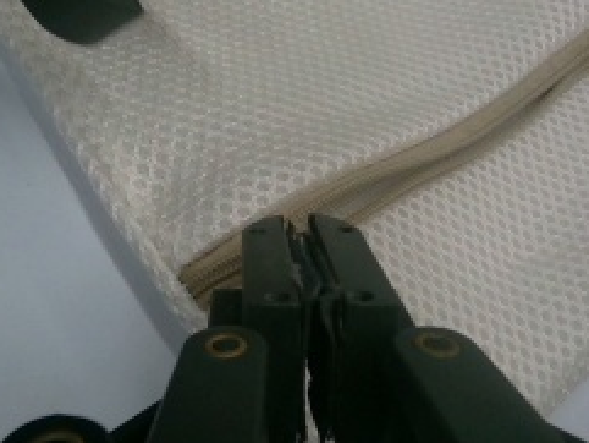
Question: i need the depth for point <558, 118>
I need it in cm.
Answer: 17.1 cm

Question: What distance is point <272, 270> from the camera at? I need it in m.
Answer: 0.080 m

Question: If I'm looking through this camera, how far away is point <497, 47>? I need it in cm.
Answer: 17.7 cm

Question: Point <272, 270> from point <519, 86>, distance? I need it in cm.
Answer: 12.6 cm

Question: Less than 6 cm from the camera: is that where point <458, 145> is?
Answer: no

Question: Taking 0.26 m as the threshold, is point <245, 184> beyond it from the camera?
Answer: no

